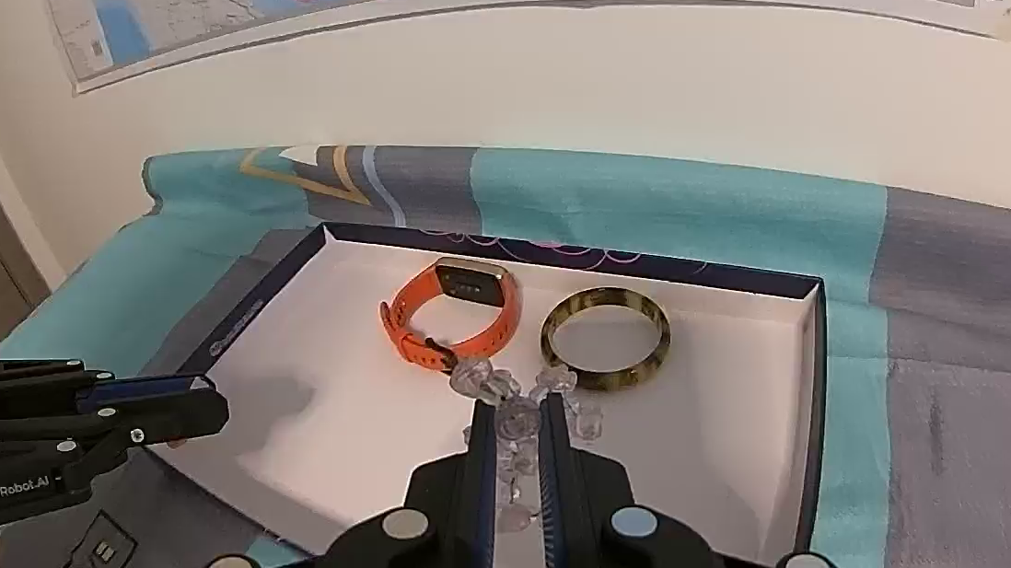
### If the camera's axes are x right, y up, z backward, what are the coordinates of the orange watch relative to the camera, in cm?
(-3.4, 0.0, -30.4)

